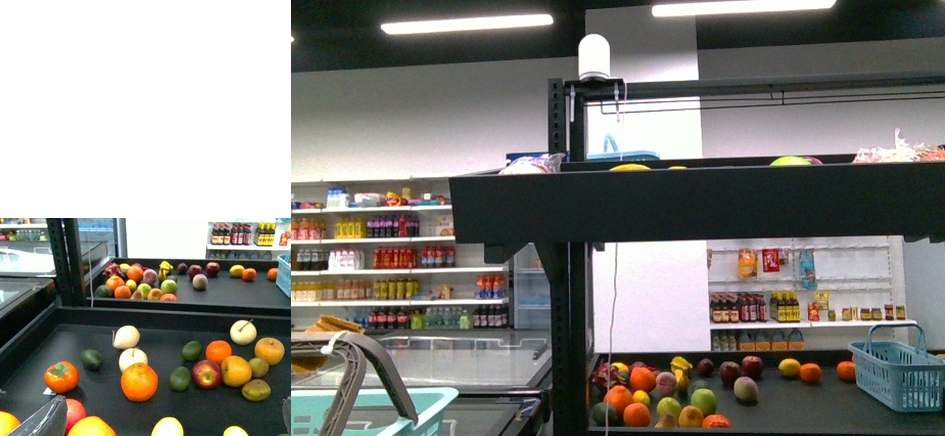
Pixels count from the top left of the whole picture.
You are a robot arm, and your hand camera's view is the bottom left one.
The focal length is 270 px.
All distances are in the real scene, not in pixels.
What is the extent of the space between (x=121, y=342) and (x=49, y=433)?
0.839m

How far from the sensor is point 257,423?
2.054ft

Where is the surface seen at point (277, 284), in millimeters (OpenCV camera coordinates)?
(861, -281, 1737)

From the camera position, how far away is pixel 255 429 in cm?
60.7

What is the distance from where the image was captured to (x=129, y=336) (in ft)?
3.033

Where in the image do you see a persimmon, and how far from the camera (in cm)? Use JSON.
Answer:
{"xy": [62, 377], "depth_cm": 70.8}

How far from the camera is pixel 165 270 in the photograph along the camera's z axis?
6.170 feet

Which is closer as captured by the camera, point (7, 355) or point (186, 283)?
point (7, 355)

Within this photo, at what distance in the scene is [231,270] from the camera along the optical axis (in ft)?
6.280

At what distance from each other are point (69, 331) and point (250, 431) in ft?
2.471

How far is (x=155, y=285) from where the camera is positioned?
5.384 feet

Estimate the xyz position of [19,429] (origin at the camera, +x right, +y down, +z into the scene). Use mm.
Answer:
(-37, 30, 76)

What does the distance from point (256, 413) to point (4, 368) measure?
713 millimetres

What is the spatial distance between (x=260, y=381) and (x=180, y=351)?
296mm

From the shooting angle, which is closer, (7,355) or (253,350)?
(7,355)

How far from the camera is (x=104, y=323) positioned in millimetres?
1121

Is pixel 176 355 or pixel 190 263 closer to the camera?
pixel 176 355

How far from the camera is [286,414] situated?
3.78 inches
